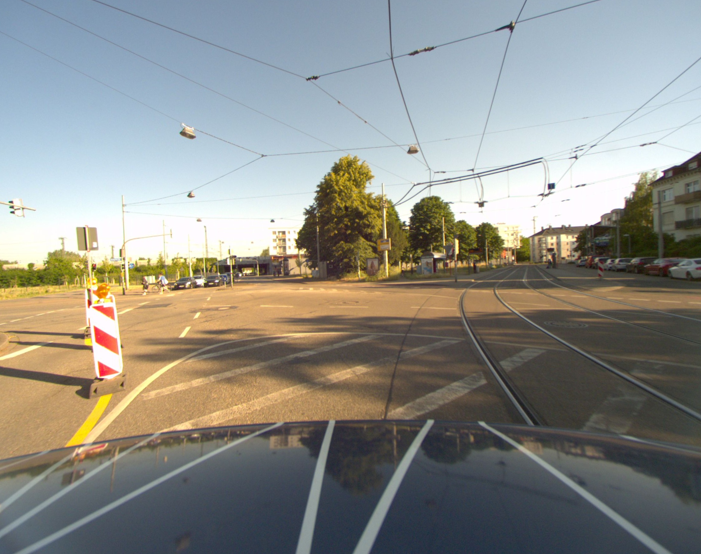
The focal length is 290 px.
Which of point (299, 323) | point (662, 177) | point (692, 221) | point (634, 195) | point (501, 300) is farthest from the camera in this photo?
point (634, 195)

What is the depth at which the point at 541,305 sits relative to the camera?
11.0 metres

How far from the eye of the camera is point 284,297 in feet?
52.3

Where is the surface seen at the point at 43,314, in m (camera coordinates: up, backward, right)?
(-1.82, -13.25, -14.96)

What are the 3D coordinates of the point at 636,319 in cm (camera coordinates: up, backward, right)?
(-110, -815, 747)

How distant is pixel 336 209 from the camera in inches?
1443

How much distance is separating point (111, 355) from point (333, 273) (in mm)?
34188

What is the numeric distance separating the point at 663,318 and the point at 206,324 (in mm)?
12954

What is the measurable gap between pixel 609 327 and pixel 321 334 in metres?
6.73

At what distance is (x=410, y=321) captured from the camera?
8406mm

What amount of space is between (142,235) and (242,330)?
2490 centimetres

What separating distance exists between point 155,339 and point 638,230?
236 ft

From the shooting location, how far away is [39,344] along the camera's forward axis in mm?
7356

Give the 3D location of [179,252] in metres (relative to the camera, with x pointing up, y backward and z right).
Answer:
(5.18, -58.88, -36.15)

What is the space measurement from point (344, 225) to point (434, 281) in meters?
13.9

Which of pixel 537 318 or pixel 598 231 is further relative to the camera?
pixel 598 231

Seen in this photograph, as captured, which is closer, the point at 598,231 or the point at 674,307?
the point at 674,307

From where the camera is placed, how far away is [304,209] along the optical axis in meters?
38.5

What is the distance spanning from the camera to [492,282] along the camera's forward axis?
23.3 m

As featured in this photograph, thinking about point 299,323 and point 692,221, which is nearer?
point 299,323

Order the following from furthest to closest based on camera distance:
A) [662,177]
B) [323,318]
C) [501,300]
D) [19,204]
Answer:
[662,177]
[19,204]
[501,300]
[323,318]

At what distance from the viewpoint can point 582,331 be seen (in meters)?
6.95

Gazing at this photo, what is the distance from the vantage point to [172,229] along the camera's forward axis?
26.8m
